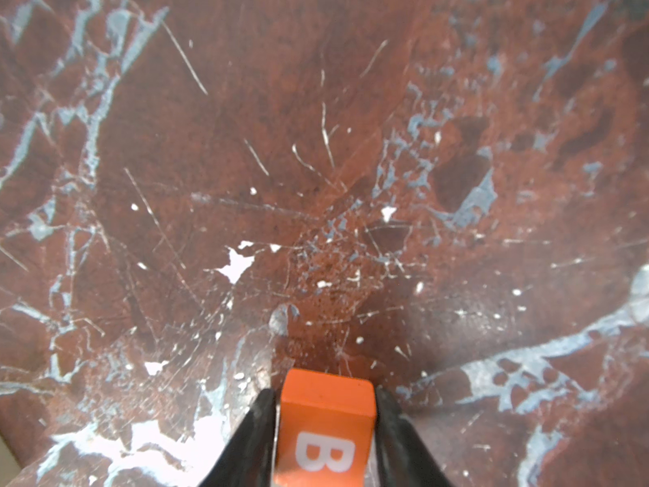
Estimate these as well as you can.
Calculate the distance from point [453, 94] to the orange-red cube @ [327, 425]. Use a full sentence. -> Measured point to point, point [453, 94] and the orange-red cube @ [327, 425] are 0.097 metres apart.
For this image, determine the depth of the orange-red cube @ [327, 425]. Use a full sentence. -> The estimated depth of the orange-red cube @ [327, 425] from the camera is 0.081 metres.
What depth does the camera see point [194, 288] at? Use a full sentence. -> The camera sees point [194, 288] at a depth of 0.094 metres.
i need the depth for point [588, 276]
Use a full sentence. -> Measured from the camera, point [588, 276] is 0.085 metres away.
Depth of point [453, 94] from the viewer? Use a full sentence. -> The range from the camera to point [453, 94] is 0.078 metres.
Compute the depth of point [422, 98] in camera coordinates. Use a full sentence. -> Point [422, 98] sits 0.079 metres from the camera.
